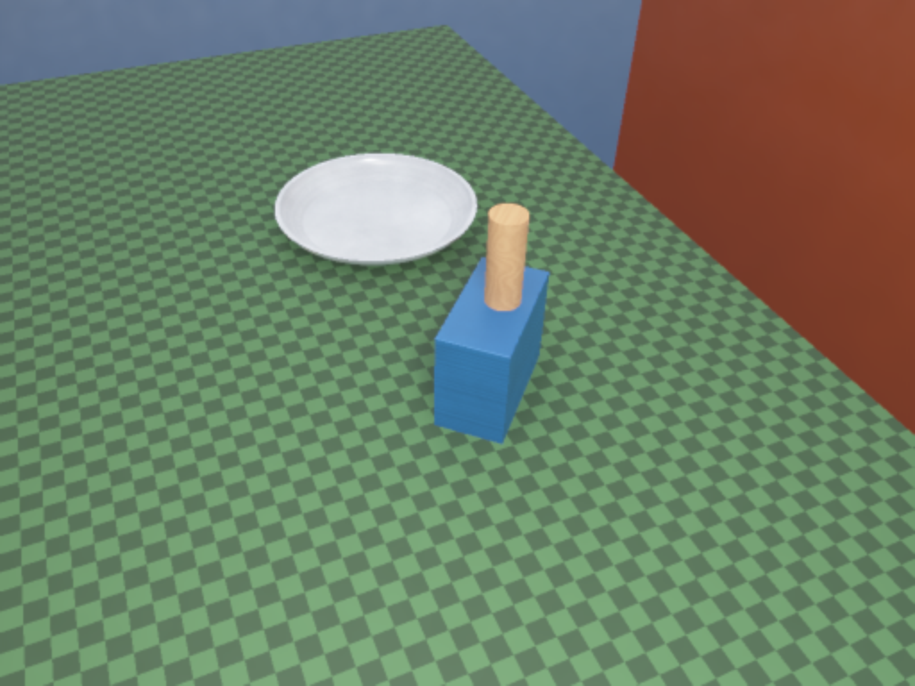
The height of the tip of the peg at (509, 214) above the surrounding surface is 57 millimetres.
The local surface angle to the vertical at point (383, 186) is 88°.
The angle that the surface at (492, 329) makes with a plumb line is 90°.
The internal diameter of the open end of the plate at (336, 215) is 151 millimetres.
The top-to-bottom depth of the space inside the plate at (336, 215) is 15 millimetres.
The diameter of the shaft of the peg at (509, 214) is 21 millimetres.
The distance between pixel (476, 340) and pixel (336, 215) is 256 millimetres.
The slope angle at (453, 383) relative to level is 90°.
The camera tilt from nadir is 48°.
